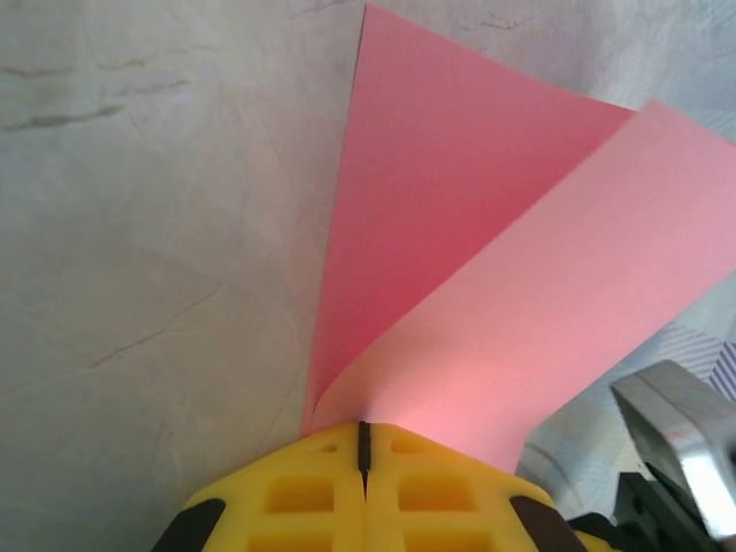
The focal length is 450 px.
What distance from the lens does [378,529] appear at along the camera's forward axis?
0.06m

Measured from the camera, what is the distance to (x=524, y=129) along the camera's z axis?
8.8 cm

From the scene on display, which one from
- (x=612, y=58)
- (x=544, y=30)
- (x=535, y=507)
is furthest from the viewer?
(x=612, y=58)

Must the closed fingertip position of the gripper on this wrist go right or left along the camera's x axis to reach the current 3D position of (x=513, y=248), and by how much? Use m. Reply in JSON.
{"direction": "right", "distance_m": 0.032}

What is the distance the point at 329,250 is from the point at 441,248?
2.5cm

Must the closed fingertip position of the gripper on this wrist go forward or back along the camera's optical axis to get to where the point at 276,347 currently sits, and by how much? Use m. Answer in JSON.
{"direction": "back", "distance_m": 0.021}

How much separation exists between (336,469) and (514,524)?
0.090ft

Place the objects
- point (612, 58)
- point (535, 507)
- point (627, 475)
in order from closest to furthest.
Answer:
1. point (535, 507)
2. point (612, 58)
3. point (627, 475)

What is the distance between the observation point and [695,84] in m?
0.16

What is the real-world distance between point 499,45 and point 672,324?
0.866 feet

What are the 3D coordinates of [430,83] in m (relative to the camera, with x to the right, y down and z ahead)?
(0.011, -0.032, 0.073)

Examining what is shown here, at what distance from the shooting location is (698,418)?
0.13 metres

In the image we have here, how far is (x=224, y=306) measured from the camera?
0.06m

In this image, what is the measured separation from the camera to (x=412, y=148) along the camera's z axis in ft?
0.25

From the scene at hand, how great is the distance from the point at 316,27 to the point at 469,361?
0.08m

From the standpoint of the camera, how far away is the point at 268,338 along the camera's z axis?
2.77 inches

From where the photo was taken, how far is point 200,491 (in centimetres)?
6.6

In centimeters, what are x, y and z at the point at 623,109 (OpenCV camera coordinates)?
(6.4, -4.1, 11.0)

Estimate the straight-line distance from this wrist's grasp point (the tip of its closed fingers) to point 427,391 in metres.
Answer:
0.02

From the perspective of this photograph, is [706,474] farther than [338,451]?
Yes

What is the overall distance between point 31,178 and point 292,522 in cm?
5.0

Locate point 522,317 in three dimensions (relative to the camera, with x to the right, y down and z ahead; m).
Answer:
(0.039, 0.010, 0.109)

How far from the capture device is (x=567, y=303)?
0.12 meters

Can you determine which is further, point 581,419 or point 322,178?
point 581,419

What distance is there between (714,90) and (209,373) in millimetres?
219

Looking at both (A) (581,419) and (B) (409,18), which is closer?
(B) (409,18)

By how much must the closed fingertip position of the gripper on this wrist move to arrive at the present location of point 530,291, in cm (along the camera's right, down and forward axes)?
(3.9, -3.2, 1.4)
